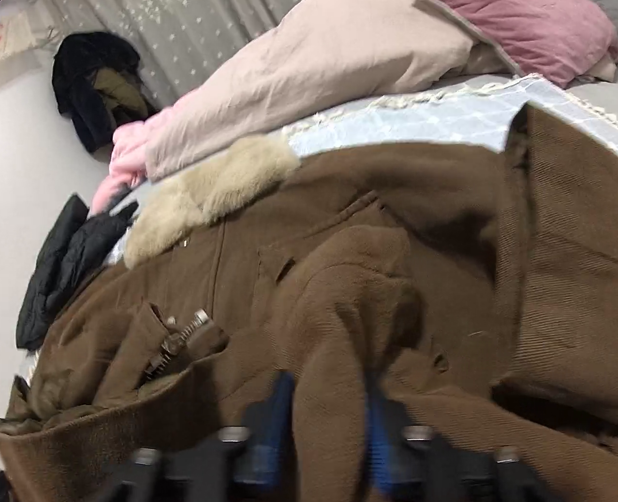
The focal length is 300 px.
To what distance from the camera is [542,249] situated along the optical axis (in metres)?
0.095

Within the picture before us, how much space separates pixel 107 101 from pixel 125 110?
0.592 ft

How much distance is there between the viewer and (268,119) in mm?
556

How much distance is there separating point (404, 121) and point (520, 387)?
0.379 metres

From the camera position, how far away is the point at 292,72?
0.516m

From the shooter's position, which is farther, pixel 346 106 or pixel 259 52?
pixel 259 52

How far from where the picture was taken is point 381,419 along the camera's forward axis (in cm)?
7.9

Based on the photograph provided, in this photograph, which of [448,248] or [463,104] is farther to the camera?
[463,104]

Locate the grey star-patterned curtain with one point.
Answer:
(191, 15)

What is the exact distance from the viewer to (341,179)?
0.810ft

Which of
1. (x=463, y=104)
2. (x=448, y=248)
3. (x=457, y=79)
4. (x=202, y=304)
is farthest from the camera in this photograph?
(x=457, y=79)

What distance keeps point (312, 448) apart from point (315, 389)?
21 millimetres

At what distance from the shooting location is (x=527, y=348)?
82mm

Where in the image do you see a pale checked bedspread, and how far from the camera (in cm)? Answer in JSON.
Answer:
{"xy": [423, 112], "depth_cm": 38.2}

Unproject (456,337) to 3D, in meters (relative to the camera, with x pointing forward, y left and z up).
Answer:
(0.130, -0.073, -0.041)

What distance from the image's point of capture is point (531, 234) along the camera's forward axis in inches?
3.96

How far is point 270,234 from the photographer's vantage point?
0.261 meters

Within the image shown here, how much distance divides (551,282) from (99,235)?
597mm

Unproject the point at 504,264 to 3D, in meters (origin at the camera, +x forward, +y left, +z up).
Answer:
(0.113, -0.087, -0.003)
